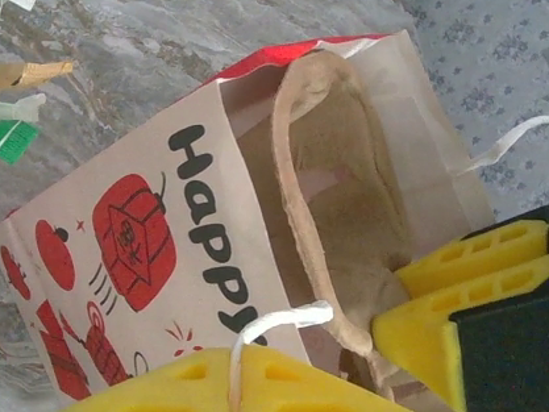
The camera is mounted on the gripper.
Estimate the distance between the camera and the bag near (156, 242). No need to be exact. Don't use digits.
nineteen centimetres
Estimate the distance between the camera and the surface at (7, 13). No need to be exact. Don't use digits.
thirty-six centimetres
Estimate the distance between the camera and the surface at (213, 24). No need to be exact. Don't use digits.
fifty-one centimetres
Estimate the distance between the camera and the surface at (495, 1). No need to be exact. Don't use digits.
eighty centimetres
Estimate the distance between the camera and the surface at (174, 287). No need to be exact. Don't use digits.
nineteen centimetres
